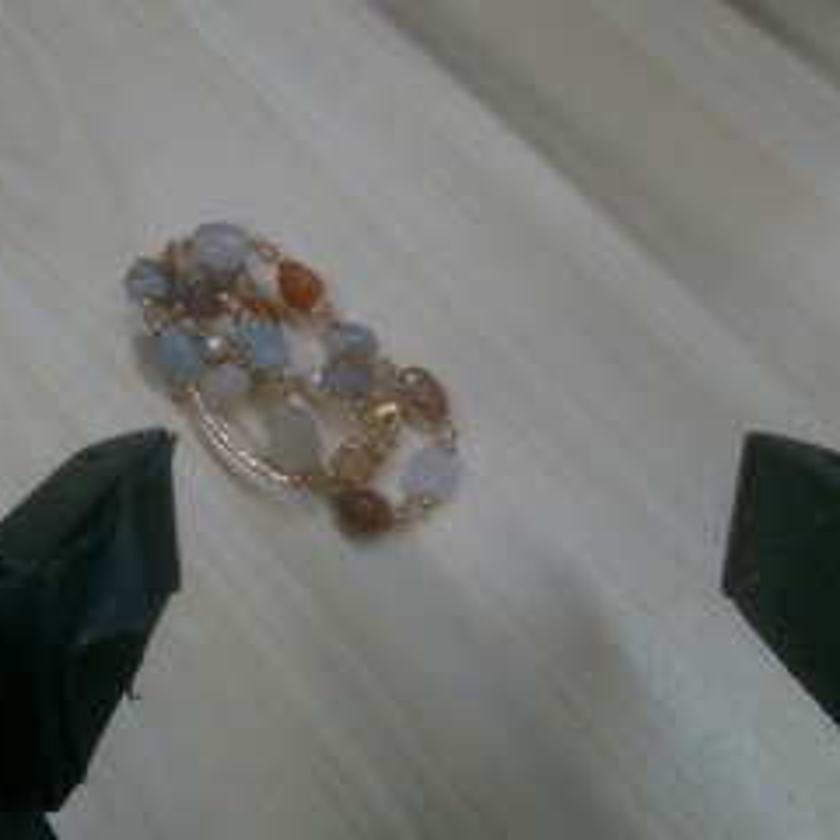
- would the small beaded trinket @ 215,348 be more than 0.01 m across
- Yes.
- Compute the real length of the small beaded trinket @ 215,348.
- 0.07 m.
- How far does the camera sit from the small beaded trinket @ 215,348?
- 0.14 m.
